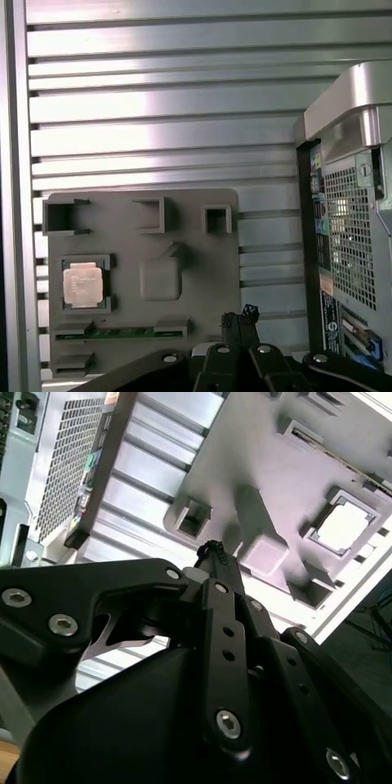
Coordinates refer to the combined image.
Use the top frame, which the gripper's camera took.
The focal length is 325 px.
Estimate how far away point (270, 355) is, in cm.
10.8
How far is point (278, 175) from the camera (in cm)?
38.5
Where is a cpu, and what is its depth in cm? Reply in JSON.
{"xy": [82, 286], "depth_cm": 35.5}
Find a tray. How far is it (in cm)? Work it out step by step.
Pixel: (195, 270)
Opposite edges: (48, 284), (239, 277)
Span in pixels = √((239 - 48)² + (284 - 277)²) = 191 px
Real span ≈ 22.0 cm
Depth = focal length × real span / span in pixels = 325 × 22.0 / 191 = 37.4 cm
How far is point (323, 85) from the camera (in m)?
0.387
